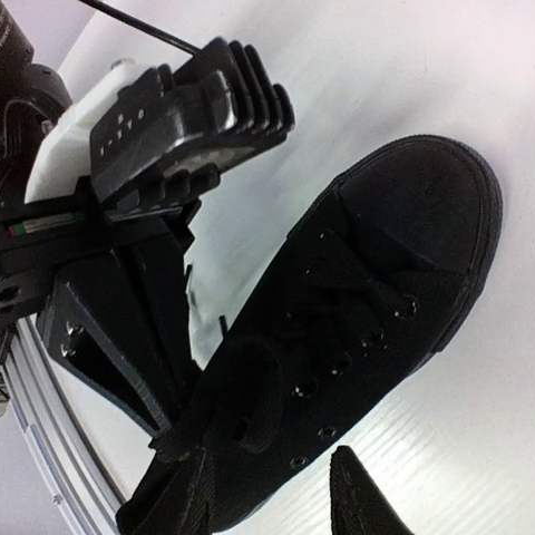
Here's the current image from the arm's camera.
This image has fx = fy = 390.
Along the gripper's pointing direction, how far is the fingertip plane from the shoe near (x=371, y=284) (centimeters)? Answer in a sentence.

The shoe near (x=371, y=284) lies ahead of the gripper tips, along the gripper axis, by 6.0 centimeters.

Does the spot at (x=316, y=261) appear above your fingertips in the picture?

Yes.

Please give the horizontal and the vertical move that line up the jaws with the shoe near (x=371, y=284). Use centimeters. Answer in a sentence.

Before approaching the shoe near (x=371, y=284), the arm must first move 3.4 centimeters right and 2.1 centimeters up.

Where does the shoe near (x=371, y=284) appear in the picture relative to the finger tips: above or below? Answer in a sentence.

In the picture, the shoe near (x=371, y=284) is above the finger tips.

